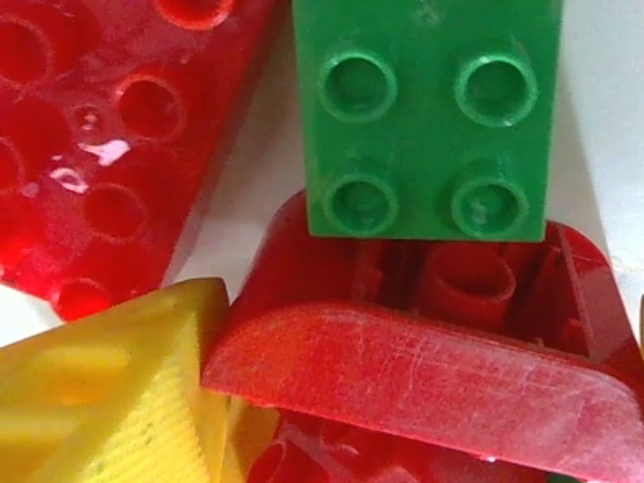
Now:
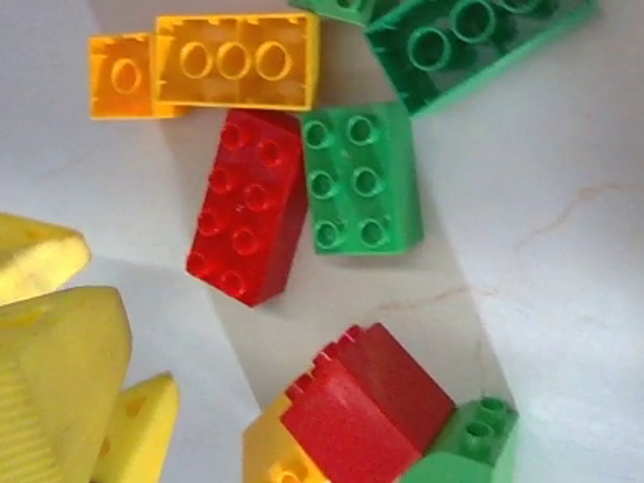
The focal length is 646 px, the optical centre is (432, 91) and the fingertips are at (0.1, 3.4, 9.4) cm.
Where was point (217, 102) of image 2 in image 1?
out of view
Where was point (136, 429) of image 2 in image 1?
out of view
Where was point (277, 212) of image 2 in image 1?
[211, 140]
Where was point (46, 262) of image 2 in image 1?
out of view
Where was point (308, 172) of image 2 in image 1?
[313, 47]
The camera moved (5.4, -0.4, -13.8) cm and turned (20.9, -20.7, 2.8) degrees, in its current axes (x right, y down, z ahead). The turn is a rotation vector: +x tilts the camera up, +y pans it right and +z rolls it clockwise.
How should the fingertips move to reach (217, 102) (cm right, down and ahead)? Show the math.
In image 1: out of view, so can't triangulate
Estimated depth ≈ 22.0 cm
Right of the camera = (x − centre x) × depth / focal length = (217 − 432) × 22.0 / 646 = -7.3 cm
Down from the camera = (y − centre y) × depth / focal length = (102 − 91) × 22.0 / 646 = 0.4 cm
From the fingertips = (right, down, depth) − fingertips = (-7.3, 0.4, 22.0) − (0.1, 3.4, 9.4) = (-7.4, -3.0, 12.6) cm
Would the fingertips close on that exact spot? no
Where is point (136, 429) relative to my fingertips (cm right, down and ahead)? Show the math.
In image 1: out of view, so can't triangulate
Estimated depth ≈ 15.9 cm
Right of the camera = (x − centre x) × depth / focal length = (136 − 432) × 15.9 / 646 = -7.3 cm
Down from the camera = (y − centre y) × depth / focal length = (429 − 91) × 15.9 / 646 = 8.3 cm
From the fingertips = (right, down, depth) − fingertips = (-7.3, 8.3, 15.9) − (0.1, 3.4, 9.4) = (-7.4, 4.9, 6.5) cm
Would the fingertips close on that exact spot? no
